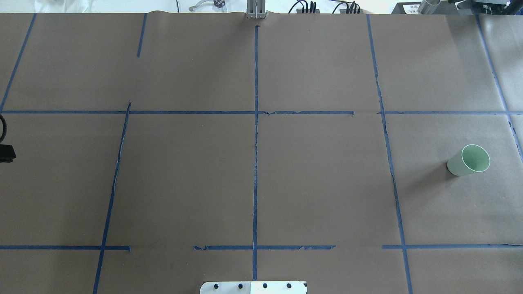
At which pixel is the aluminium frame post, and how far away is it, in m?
(255, 8), 0.991 m
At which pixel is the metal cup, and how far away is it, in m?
(425, 7), 1.076 m
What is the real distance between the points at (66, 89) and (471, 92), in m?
1.32
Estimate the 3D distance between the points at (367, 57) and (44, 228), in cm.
110.1
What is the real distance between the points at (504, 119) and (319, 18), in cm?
68.4
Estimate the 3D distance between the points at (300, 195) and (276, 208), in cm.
7.7
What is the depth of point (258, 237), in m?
0.76
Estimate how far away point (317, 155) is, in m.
0.85
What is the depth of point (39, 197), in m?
0.80
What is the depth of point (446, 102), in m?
0.92
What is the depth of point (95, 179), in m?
0.82
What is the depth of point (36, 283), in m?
0.72
